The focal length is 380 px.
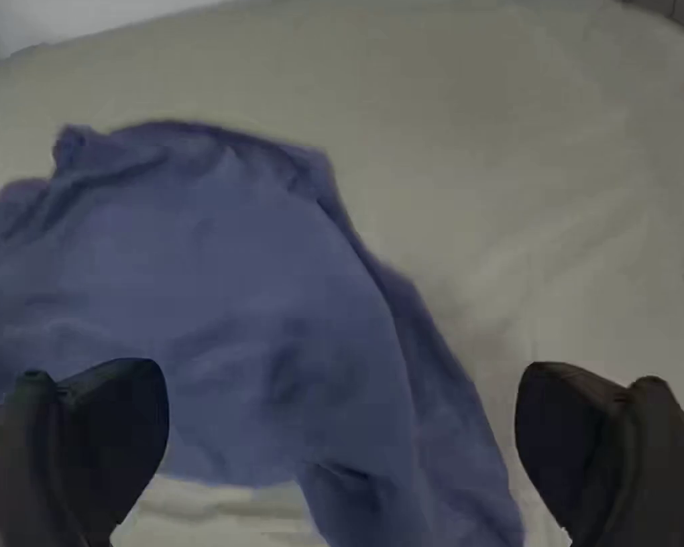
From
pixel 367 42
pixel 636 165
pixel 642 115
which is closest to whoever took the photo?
pixel 636 165

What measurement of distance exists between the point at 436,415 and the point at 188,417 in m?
0.150

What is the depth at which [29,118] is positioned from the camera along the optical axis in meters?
0.515

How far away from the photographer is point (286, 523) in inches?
7.90

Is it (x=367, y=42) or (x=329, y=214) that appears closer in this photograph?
(x=329, y=214)

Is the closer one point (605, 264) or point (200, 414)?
point (200, 414)

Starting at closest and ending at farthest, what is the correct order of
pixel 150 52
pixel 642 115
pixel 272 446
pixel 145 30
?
1. pixel 272 446
2. pixel 642 115
3. pixel 150 52
4. pixel 145 30

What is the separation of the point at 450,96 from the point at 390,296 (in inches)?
10.93

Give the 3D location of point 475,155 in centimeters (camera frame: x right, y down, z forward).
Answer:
(13.2, -11.2, 34.5)

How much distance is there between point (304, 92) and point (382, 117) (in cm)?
11.9

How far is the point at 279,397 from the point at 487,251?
18.7 centimetres

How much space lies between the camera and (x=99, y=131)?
1.459 ft

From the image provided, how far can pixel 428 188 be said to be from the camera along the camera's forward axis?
1.075 feet

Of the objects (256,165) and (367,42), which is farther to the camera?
(367,42)

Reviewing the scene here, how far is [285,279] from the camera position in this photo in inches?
10.39

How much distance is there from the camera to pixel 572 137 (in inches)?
13.45

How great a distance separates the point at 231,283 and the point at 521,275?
215 millimetres

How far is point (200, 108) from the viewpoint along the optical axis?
1.463ft

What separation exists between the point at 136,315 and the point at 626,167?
0.463 meters

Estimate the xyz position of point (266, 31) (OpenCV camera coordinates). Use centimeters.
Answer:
(-14.7, -44.8, 60.4)

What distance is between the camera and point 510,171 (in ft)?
1.078

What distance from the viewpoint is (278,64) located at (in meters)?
0.499

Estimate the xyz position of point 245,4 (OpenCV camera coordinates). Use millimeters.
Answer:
(-248, -655, 760)
